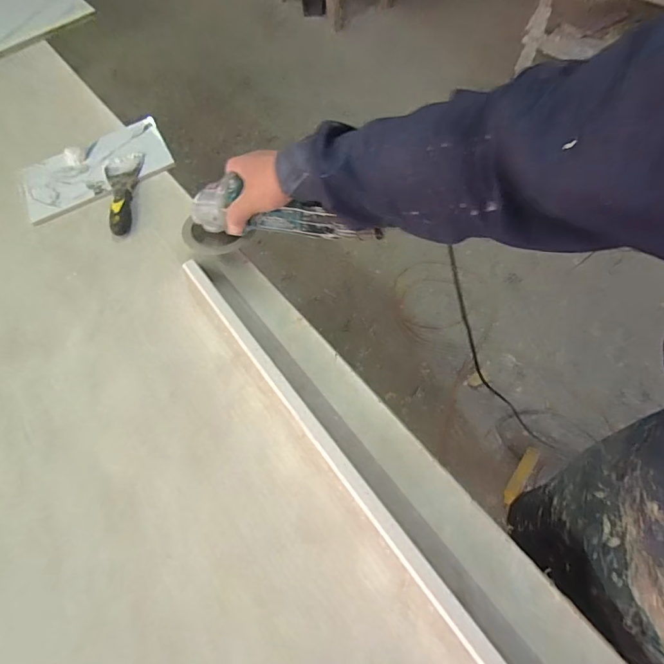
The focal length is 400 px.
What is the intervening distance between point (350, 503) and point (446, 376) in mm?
1071

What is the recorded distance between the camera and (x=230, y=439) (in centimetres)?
47.2

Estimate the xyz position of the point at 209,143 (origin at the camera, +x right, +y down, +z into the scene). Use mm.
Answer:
(-681, -1046, 2242)

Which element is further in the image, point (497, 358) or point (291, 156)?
point (497, 358)

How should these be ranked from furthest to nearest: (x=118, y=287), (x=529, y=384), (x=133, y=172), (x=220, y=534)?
(x=529, y=384)
(x=133, y=172)
(x=118, y=287)
(x=220, y=534)

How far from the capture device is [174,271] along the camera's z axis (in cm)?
60.2

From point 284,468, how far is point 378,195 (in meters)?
0.309

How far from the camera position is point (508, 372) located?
145.0 cm

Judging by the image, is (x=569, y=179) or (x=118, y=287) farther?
(x=118, y=287)

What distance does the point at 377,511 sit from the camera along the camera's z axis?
1.225 ft

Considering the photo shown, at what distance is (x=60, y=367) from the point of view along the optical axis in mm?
548

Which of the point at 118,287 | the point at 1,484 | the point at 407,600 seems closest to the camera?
the point at 407,600

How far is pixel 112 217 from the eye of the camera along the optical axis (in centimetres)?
65.9

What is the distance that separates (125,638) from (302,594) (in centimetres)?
17.1

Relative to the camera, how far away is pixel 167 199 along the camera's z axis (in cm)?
69.7

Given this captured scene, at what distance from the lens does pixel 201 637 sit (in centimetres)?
37.5

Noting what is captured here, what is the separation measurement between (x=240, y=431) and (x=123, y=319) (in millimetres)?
254

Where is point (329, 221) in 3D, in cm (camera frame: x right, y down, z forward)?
(-0.3, -13.7, 50.2)

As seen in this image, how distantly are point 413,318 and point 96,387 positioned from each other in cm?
123.4

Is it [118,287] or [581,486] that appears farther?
[118,287]

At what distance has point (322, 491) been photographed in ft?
1.418

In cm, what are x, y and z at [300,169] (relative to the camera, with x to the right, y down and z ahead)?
(-3.4, -17.5, 43.3)

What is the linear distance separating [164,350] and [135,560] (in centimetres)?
24.9
